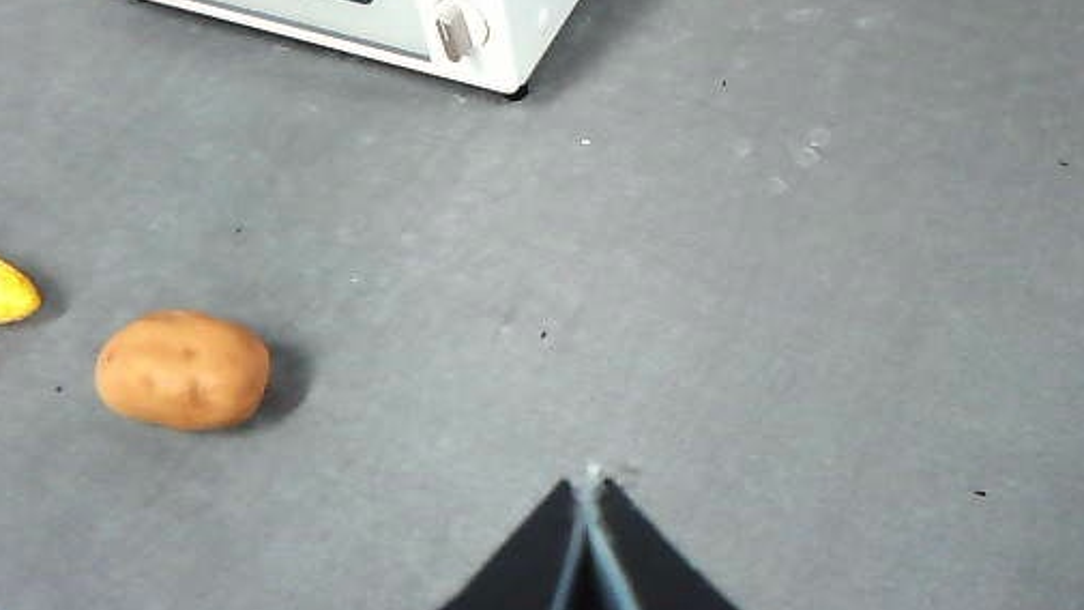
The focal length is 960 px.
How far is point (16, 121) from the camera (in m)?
0.689
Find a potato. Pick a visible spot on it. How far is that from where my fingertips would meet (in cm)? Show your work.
Where the fingertips would meet: pixel (589, 501), depth ≈ 13.4 cm
Potato: pixel (179, 370), depth ≈ 50.0 cm
Ahead = object depth - fingertip depth = 50.0 - 13.4 = 36.6 cm
Right of the fingertips ≈ -21.2 cm
Down from the fingertips ≈ 0.3 cm
Straight-line distance = sqrt(ahead^2 + right^2 + down^2) = sqrt(36.6^2 + (-21.2)^2 + 0.3^2) = 42.3 cm
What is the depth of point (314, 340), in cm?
57.0
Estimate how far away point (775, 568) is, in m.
0.479
